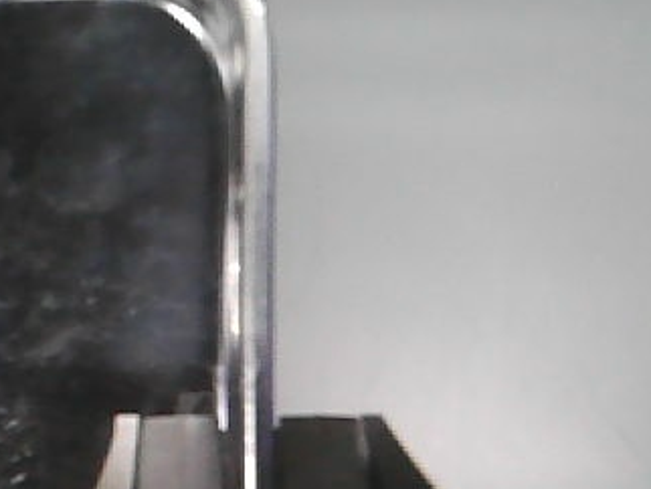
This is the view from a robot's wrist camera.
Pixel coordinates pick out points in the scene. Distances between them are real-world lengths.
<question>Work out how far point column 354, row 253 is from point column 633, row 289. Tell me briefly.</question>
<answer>approx 1.1 ft</answer>
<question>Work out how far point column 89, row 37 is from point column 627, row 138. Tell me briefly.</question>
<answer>approx 4.0 ft</answer>
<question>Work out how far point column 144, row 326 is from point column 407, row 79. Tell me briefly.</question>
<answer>approx 4.1 ft</answer>
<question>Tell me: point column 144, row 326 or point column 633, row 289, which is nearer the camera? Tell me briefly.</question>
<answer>point column 144, row 326</answer>
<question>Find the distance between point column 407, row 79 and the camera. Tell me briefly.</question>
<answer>Depth: 4.6 ft.</answer>
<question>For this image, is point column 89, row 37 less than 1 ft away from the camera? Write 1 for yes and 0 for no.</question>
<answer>1</answer>
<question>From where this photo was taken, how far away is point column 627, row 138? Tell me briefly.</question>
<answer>Roughly 4.4 ft.</answer>
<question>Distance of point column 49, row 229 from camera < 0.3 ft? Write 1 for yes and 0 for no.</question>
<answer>0</answer>
